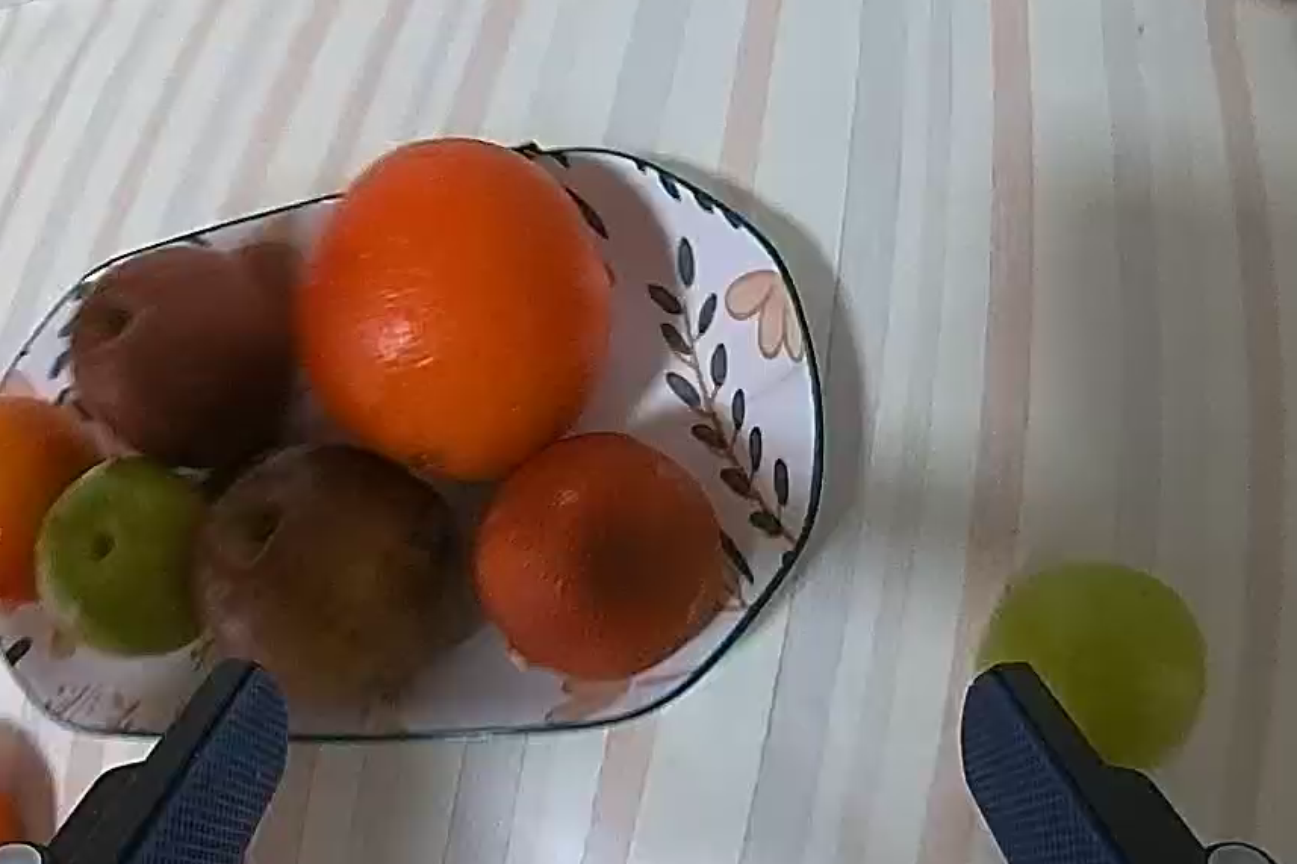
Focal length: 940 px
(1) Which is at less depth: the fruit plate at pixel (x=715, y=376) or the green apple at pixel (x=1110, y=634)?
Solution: green apple
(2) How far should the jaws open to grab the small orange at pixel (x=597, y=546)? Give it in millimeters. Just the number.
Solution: 52
